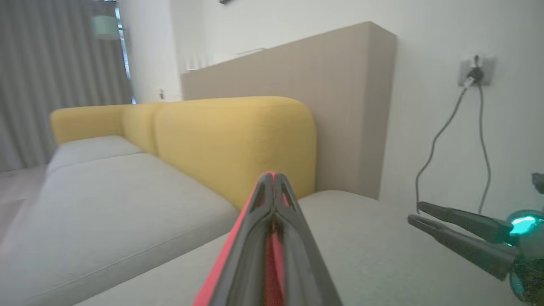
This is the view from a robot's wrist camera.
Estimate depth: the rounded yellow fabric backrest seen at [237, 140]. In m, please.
0.680 m
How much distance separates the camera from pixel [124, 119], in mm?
2186 mm
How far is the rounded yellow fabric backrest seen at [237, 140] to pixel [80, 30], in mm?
3468 mm
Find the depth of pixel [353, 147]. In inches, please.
29.0 in
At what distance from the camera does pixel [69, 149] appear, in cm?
159.9 cm
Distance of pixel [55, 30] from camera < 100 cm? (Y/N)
N
